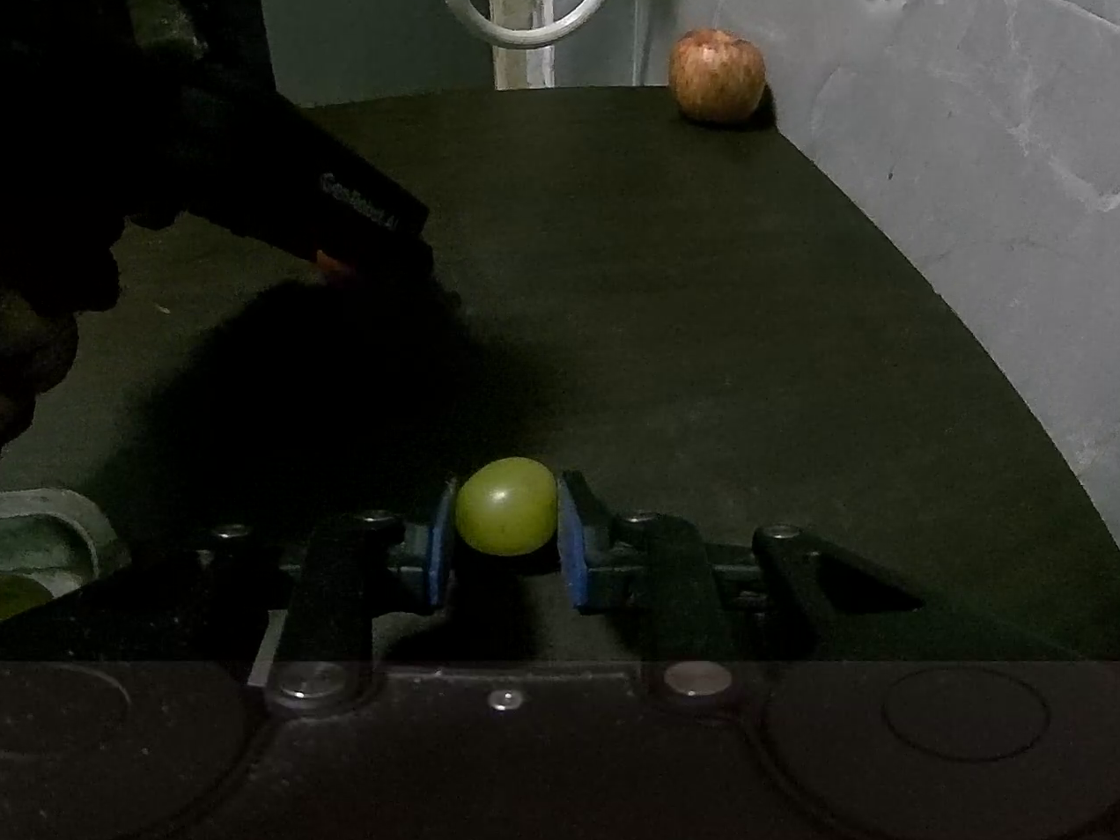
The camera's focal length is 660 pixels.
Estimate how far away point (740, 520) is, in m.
0.174
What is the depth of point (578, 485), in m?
0.133
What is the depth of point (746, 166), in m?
0.342
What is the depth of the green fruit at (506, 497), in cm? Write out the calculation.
True span ≈ 2.2 cm
Endpoints: (506, 458), (506, 556)
Apparent span = 556 - 458 = 98 px
Depth = focal length * true span / apparent span = 660 * 2.2 / 98 = 14.8 cm
